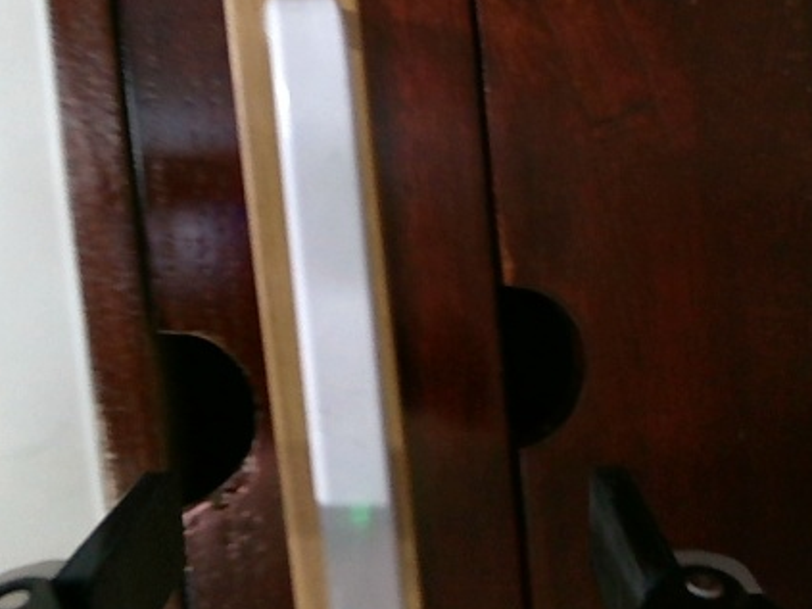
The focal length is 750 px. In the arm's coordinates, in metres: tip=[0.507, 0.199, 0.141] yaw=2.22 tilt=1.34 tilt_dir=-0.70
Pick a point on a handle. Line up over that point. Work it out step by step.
Handle: at (331, 316)
Spot straight below the gripper: (679, 396)
Offset right in the picture ≈ 0.010 m (as if seen from straight overhead; perspective puts the point's pixel left of the landing spot)
Offset up in the picture ≈ 0.039 m
Picture right, in the arm's axes = (cos(yaw), sin(yaw)) = (cos(2.22), sin(2.22)) = (-0.605, 0.797)
Picture up, in the arm's axes = (-sin(yaw), cos(yaw)) = (-0.797, -0.605)
Move = offset right × picture right + offset up × picture up = 0.010 × (-0.605, 0.797) + 0.039 × (-0.797, -0.605) = (-0.037, -0.016) m
Target = tip + move = (0.507, 0.199) + (-0.037, -0.016) = (0.470, 0.183) m
Distance to move = √((-0.037)² + (-0.016)²) = 0.040 m
Lined up to begin with (within 0.02 m)? 0.040 ≥ 0.02, so no
